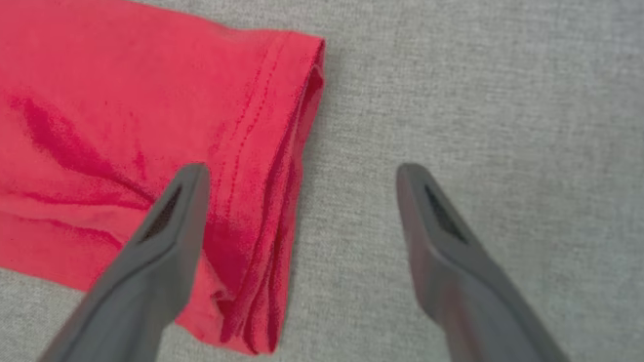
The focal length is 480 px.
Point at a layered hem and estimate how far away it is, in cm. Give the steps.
Pixel: (300, 88)
Opposite edges: (225, 344), (307, 36)
Span in the image = √((307 - 225)² + (344 - 36)²) = 319 px
Physical span ≈ 11.0 cm
Distance from the camera = focal length · physical span / span in the image = 480 · 11.0 / 319 = 16.6 cm
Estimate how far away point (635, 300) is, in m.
0.15
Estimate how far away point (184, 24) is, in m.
0.18
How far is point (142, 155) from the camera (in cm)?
17.2
